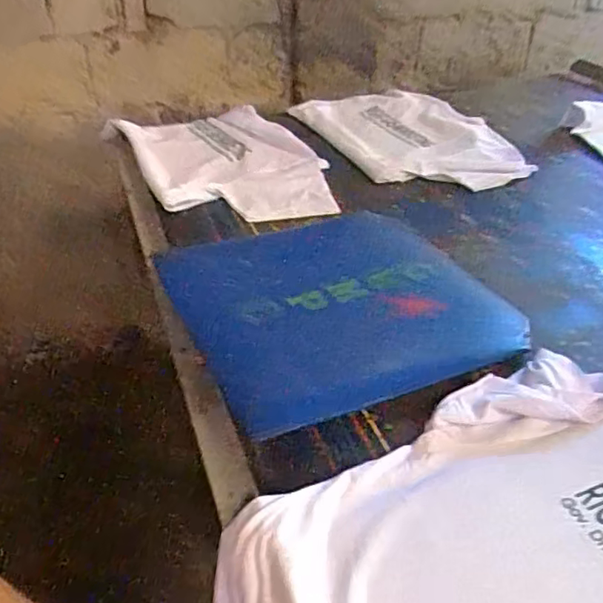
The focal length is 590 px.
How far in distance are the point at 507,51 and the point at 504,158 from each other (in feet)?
3.163

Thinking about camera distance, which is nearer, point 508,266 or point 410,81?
point 508,266

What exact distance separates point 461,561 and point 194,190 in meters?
0.775

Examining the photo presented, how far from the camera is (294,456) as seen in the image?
2.039 ft

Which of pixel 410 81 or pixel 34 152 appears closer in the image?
pixel 34 152

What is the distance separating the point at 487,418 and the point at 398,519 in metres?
0.161

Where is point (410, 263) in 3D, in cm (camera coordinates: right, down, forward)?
(16.1, -5.7, 87.1)

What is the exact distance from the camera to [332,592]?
49.7 centimetres

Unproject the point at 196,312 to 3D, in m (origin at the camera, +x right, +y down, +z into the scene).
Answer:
(-0.149, 0.016, 0.835)

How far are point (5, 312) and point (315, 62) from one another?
1.159m

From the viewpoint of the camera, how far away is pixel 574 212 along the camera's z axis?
3.344ft

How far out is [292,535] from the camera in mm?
529

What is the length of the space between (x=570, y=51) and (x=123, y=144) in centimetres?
146.4

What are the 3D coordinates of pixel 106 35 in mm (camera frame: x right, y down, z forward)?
(-514, -702, 1547)

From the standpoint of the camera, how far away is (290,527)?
0.532m

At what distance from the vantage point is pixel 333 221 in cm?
96.7

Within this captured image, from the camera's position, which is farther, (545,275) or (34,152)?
(34,152)

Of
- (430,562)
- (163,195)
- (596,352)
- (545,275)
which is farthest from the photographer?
(163,195)

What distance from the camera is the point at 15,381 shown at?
1.656m

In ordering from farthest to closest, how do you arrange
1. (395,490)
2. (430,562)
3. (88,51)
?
(88,51) > (395,490) > (430,562)

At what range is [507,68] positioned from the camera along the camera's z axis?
1.974m

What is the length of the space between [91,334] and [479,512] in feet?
4.452

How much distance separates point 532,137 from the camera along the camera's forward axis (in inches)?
51.22
